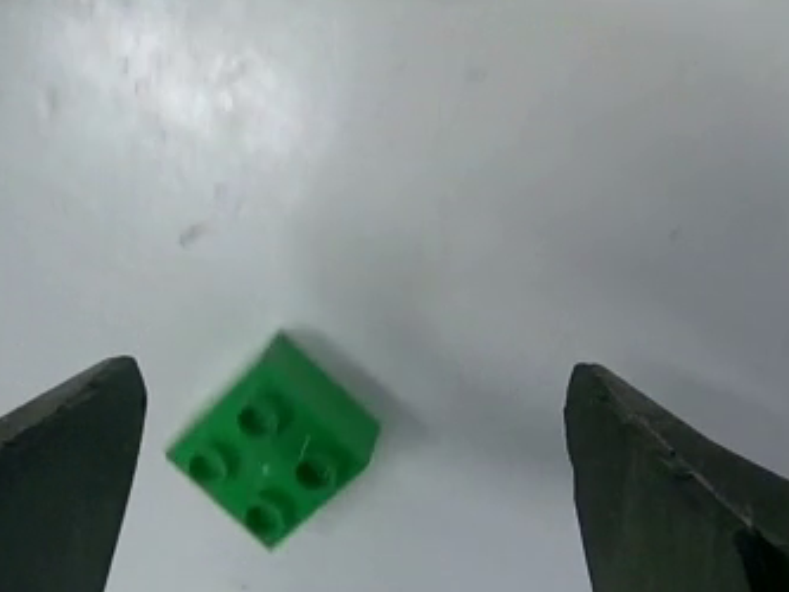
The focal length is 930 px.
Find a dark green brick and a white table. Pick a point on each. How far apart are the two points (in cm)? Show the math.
Dark green brick: pixel (273, 439), depth ~ 19.2 cm
White table: pixel (745, 131), depth ~ 18.0 cm
Gap across the image ~ 11.2 cm
Depth gap = 19.2 - 18.0 = 1.2 cm
Total distance = sqrt(gap across the image**2 + depth gap**2) = sqrt(11.2**2 + 1.2**2) = 11.3 cm
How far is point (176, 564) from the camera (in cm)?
23.0
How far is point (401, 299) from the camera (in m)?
0.201
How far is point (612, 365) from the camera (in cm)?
19.9
